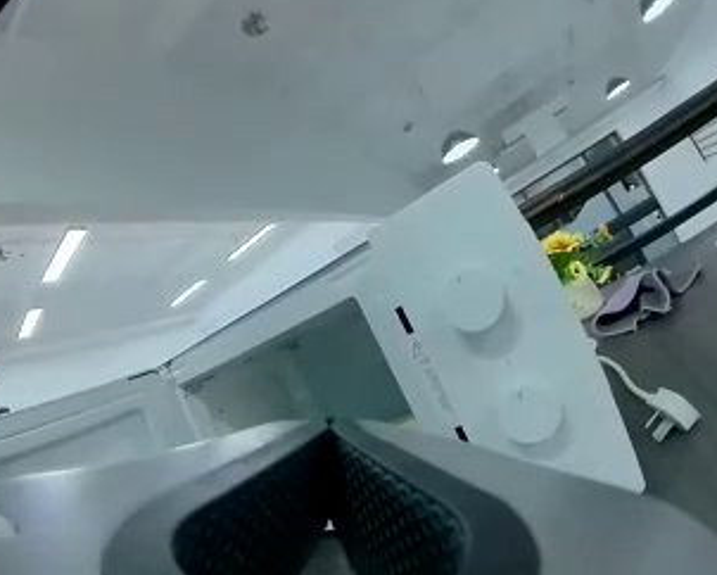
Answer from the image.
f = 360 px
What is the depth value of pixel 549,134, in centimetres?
554.7 centimetres
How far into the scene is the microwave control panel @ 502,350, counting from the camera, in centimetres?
21.7 centimetres
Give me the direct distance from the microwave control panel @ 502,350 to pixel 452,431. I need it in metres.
0.094 metres
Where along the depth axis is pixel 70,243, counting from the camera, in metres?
3.152 metres
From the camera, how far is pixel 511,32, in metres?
3.647 metres
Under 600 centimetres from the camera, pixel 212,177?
yes
